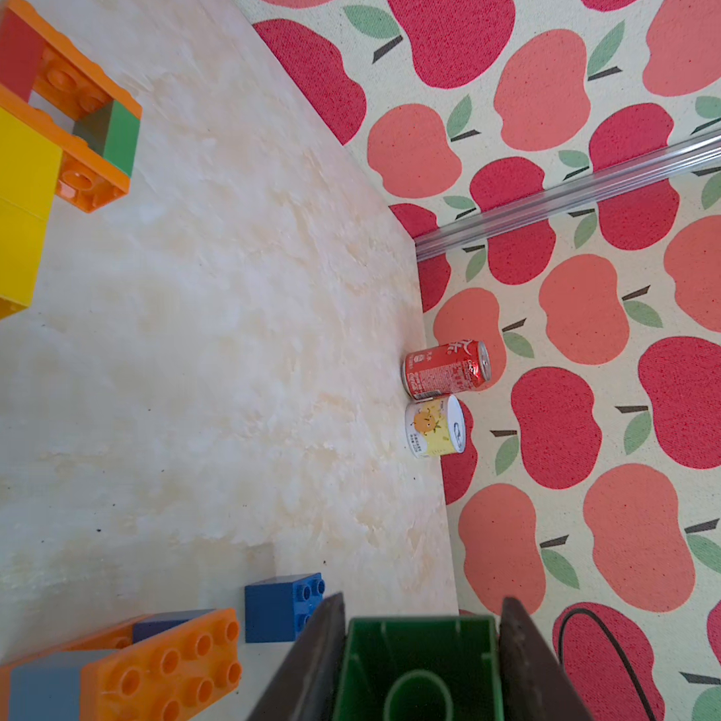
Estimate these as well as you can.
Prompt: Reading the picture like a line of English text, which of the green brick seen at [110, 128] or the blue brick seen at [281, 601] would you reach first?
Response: the green brick

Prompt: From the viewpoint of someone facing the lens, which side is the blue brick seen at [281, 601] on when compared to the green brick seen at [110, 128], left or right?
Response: left

